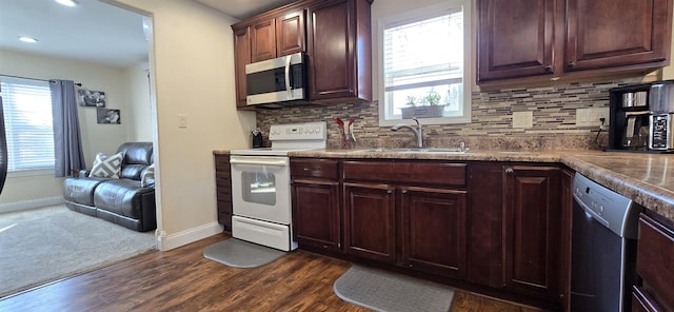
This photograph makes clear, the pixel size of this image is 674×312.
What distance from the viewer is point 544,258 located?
1546 mm

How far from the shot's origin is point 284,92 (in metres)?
2.72

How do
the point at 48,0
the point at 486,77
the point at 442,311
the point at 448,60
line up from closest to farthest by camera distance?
the point at 442,311, the point at 486,77, the point at 448,60, the point at 48,0

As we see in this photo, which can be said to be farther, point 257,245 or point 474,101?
point 257,245

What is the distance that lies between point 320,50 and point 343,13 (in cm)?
35

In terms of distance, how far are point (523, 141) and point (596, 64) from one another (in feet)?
1.97

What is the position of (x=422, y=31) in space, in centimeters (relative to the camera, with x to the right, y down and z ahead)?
(71, -103, 244)

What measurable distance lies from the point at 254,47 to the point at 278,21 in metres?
0.39

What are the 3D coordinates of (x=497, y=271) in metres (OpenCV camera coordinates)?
(0.91, 0.65, 1.66)

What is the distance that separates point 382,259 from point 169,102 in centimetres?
220

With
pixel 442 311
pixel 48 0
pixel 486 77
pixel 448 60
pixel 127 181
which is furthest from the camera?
pixel 127 181

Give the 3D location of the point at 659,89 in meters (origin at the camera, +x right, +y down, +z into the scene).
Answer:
(1.58, -0.33, 1.44)

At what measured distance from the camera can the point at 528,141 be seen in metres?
2.04

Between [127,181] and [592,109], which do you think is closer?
[592,109]

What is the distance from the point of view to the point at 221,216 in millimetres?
2988

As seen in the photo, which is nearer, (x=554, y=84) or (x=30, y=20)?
(x=554, y=84)

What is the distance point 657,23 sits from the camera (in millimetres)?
1492

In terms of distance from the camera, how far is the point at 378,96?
2635mm

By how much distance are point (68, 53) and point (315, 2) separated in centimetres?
425

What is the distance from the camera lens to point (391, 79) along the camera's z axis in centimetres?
260

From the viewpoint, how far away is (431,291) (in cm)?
181

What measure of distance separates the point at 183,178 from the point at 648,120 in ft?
10.8

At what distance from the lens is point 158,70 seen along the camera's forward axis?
8.15 ft
